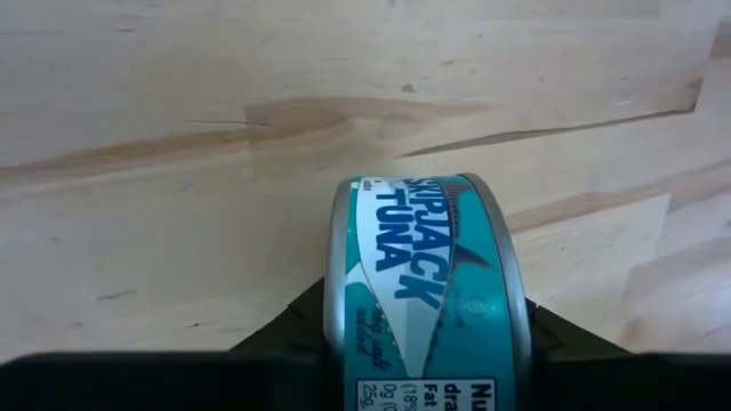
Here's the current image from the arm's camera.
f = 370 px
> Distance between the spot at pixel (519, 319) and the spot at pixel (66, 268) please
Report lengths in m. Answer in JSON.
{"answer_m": 0.117}
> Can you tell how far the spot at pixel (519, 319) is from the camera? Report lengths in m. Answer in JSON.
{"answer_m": 0.065}
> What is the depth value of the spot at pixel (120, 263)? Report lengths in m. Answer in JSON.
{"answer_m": 0.107}
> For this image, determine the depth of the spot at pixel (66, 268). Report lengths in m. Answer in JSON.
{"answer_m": 0.102}
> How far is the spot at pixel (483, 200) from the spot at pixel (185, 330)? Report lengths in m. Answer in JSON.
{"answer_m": 0.106}
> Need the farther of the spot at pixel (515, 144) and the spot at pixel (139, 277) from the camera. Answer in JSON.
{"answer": "spot at pixel (515, 144)"}
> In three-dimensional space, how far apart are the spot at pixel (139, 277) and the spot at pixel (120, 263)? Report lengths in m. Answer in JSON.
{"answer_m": 0.007}
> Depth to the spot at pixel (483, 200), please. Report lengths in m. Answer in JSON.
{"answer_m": 0.071}
